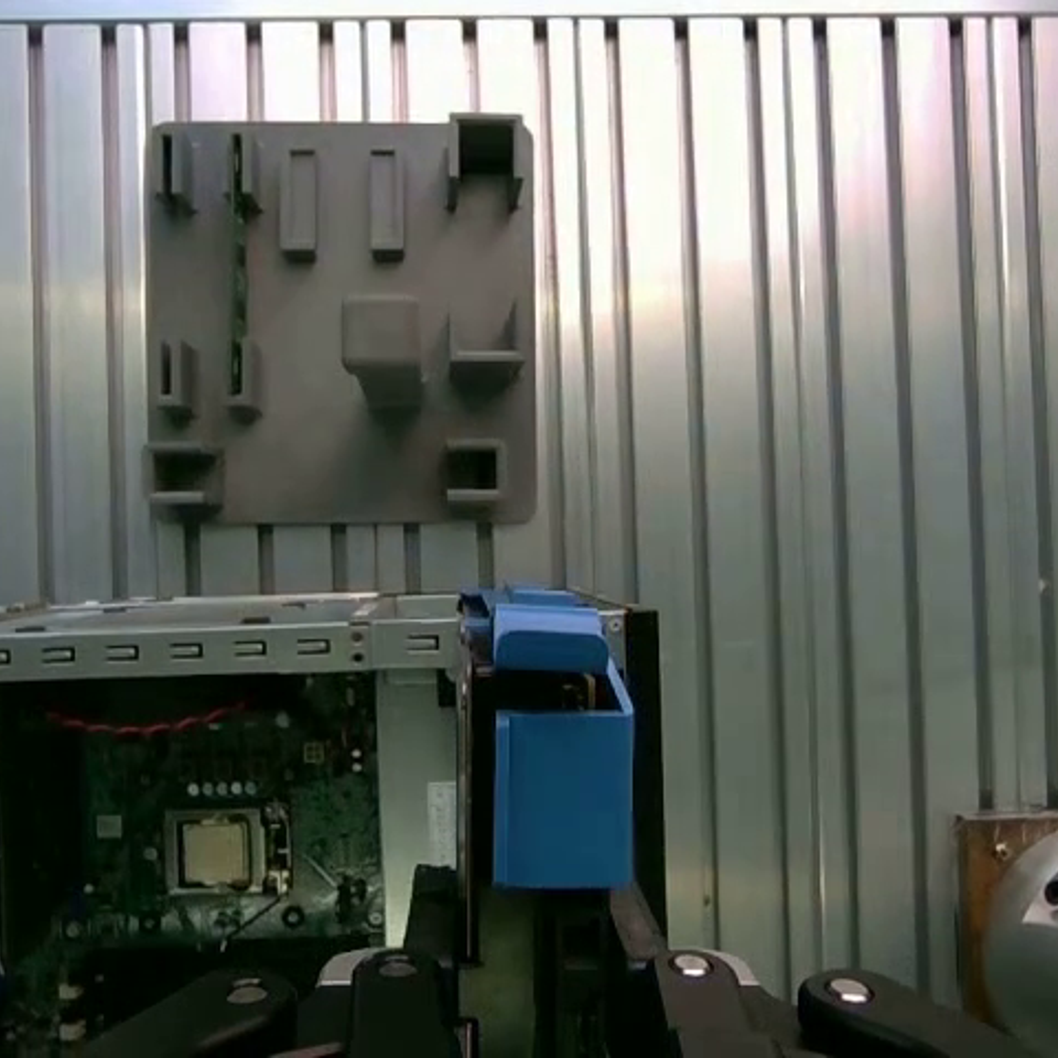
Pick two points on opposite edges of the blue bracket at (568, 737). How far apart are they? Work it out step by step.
True size ~ 1.9 cm
Edge pixels: (497, 746), (633, 730)
Size in the image = sqrt((633 - 497)**2 + (746 - 730)**2) = 137 px
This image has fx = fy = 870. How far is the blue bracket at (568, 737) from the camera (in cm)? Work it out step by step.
Depth = focal length * true size / size in the image = 870 * 1.9 / 137 = 12.1 cm
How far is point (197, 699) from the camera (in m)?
0.31
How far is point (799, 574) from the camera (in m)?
0.48
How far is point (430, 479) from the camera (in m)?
0.47
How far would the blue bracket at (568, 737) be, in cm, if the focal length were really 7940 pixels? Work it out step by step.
Depth = focal length * true size / size in the image = 7940 * 1.9 / 137 = 110.1 cm
